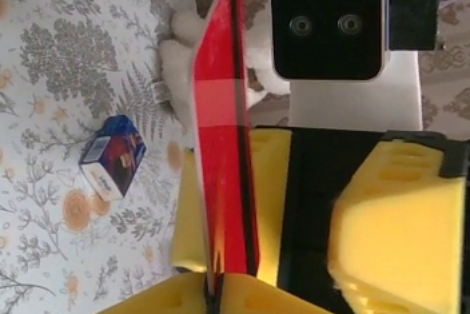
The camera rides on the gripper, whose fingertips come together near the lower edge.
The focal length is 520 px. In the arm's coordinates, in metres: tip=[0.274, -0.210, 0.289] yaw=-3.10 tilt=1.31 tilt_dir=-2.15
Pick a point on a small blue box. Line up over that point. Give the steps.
Small blue box: at (114, 159)
Where the gripper would land: left of the image
Gap right in the image ≈ 0.308 m
Gap up in the image ≈ 0.169 m
Image right, in the arm's axes = (cos(yaw), sin(yaw)) = (cos(-3.10), sin(-3.10)) = (-0.999, -0.042)
Image up, in the arm's axes = (-sin(yaw), cos(yaw)) = (0.042, -0.999)
Move = gap right * image right + gap up * image up = 0.308 * (-0.999, -0.042) + 0.169 * (0.042, -0.999) = (-0.301, -0.182) m
Goal = tip + move = (0.274, -0.210) + (-0.301, -0.182) = (-0.027, -0.392) m
Distance to move = sqrt((-0.301)^2 + (-0.182)^2) = 0.352 m
Lined up to begin with (within 0.02 m)? 0.352 >= 0.02, so no
